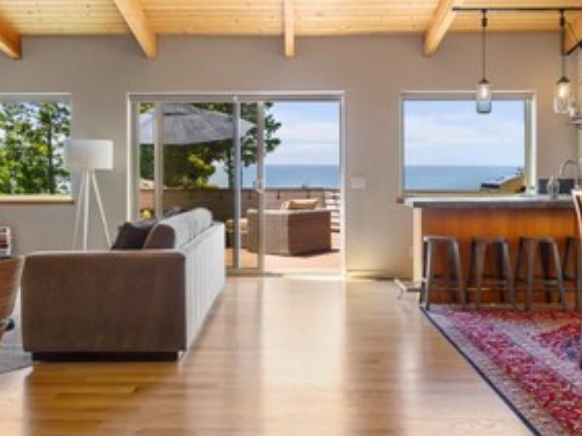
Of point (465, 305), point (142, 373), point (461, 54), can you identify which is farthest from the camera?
point (461, 54)

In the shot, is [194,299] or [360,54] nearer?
[194,299]

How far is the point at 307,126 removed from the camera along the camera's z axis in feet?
24.4

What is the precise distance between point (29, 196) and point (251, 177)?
252cm

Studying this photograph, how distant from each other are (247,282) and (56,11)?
3.41m

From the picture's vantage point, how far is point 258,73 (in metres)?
7.26

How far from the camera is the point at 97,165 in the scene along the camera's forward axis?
21.8 feet

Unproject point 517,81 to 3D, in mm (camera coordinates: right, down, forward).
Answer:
(2513, -1530, 7275)

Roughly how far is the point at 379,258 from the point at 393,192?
29.5 inches

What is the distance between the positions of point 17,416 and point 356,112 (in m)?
5.11

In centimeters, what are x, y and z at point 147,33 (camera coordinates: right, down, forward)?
(-152, -196, 688)

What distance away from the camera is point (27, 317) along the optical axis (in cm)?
394

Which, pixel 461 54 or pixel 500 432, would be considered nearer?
pixel 500 432

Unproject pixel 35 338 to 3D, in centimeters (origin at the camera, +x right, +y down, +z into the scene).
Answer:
(-151, 71, 397)

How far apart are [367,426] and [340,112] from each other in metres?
4.95

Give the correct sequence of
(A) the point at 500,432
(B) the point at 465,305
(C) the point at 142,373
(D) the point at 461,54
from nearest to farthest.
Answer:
(A) the point at 500,432, (C) the point at 142,373, (B) the point at 465,305, (D) the point at 461,54

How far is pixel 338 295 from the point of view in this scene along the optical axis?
6.17 m

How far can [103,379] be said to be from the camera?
11.9ft

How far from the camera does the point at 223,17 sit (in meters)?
6.77

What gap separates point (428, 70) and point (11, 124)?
4762 millimetres

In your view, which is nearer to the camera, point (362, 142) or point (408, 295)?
point (408, 295)

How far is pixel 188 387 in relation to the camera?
3.46m

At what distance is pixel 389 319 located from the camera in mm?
5072
